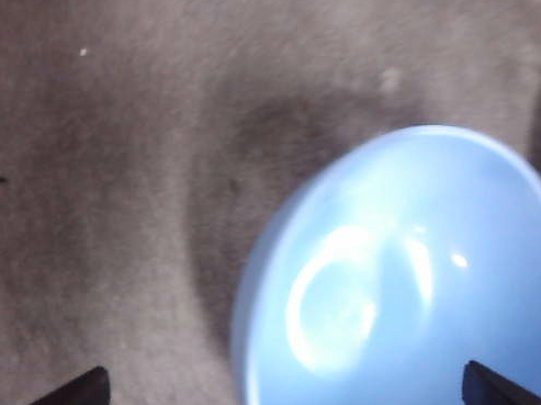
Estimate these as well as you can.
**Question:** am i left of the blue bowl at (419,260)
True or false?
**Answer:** True.

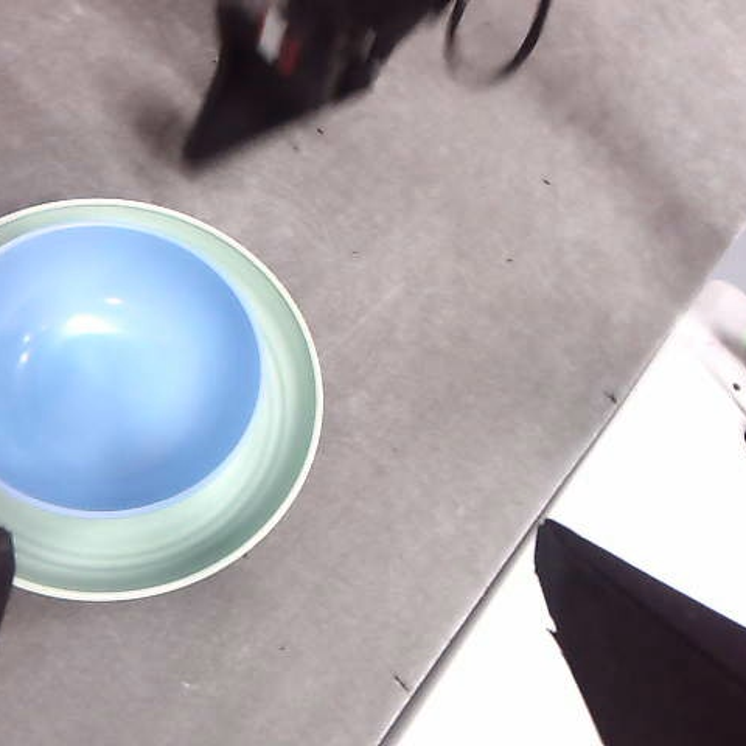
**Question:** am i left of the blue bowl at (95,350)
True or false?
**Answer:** False.

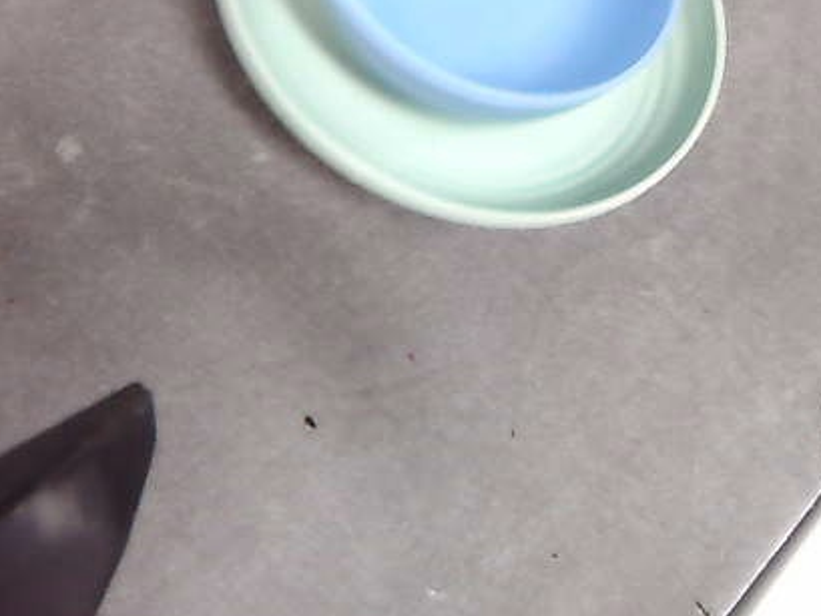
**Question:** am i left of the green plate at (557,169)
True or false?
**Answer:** True.

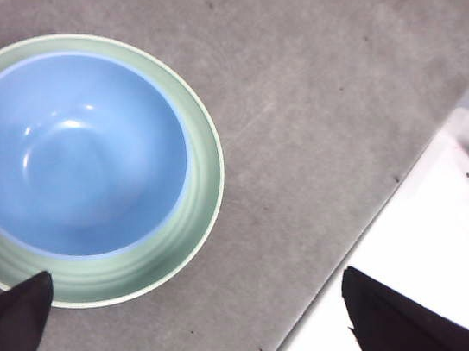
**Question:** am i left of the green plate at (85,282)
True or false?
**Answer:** False.

